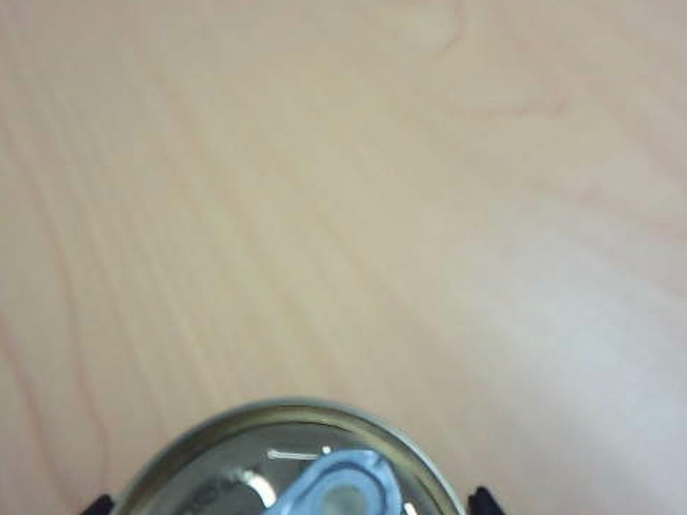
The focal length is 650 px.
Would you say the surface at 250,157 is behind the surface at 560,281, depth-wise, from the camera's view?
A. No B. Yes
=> B
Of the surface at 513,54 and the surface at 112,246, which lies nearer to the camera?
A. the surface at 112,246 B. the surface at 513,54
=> A
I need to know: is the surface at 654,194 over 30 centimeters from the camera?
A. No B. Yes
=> A
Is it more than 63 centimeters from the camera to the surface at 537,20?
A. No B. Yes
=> A
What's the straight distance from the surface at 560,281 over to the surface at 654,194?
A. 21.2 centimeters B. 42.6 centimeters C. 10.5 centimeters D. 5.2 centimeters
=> D
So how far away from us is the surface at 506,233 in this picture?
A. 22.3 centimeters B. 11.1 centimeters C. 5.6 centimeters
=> A
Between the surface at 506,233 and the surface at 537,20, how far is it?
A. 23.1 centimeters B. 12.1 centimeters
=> B
